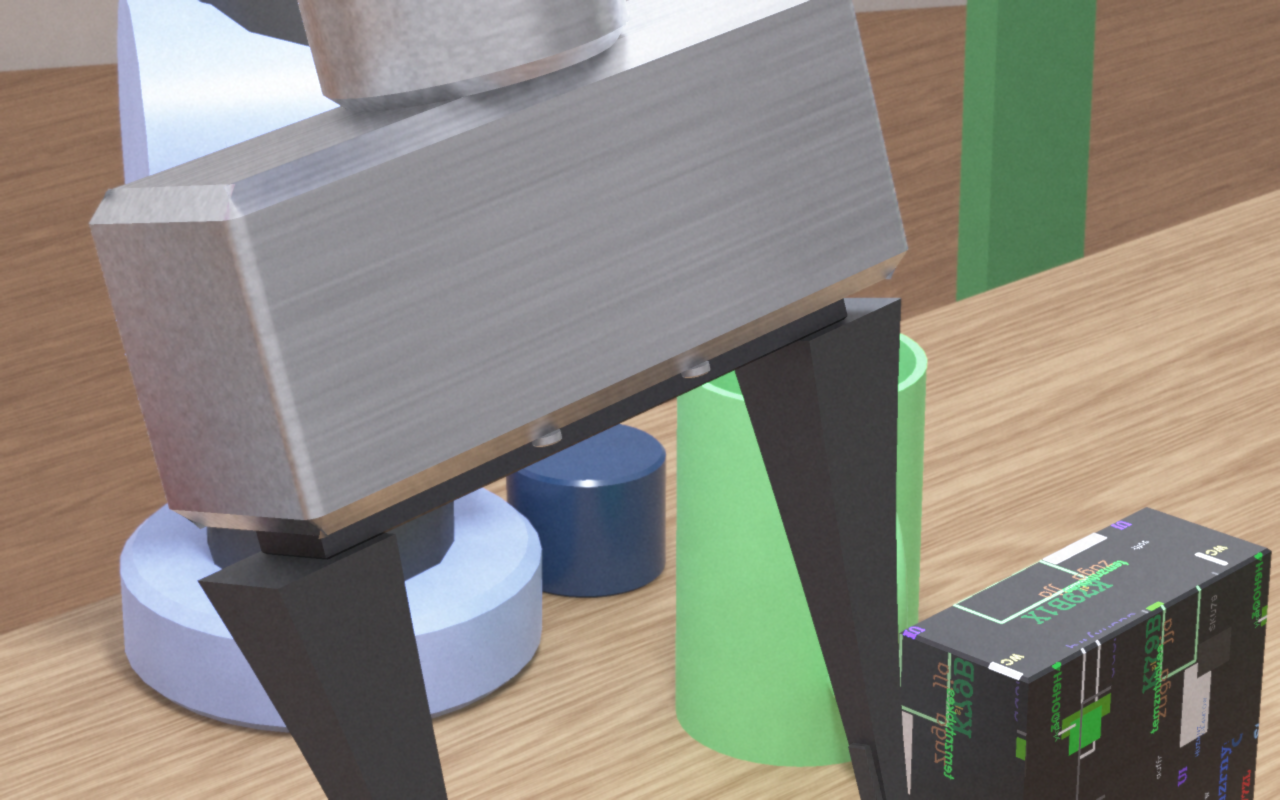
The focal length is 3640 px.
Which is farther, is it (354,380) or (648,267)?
(648,267)

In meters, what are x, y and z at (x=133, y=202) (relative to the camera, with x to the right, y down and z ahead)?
(-0.078, -0.030, 0.560)

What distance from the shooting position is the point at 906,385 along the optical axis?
1.04 metres

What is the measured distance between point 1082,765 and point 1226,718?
5.6 cm

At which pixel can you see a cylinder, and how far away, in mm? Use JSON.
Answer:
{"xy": [597, 513], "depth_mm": 1159}

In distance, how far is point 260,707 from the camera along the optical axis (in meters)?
1.08

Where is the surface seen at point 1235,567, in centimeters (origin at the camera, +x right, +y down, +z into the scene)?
(13.2, 3.7, 80.9)

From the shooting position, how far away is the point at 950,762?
780 mm

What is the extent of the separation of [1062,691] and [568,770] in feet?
1.05

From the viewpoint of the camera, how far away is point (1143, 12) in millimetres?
4318

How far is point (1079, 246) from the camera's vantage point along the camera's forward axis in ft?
9.44

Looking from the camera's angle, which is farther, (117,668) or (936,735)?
(117,668)

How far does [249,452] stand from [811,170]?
11.7 cm

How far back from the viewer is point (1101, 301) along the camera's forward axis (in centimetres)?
141.9

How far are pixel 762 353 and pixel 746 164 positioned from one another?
3.7 cm

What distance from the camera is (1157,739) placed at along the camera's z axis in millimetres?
803

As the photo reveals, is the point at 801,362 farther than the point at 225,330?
Yes

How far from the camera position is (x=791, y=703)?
41.68 inches
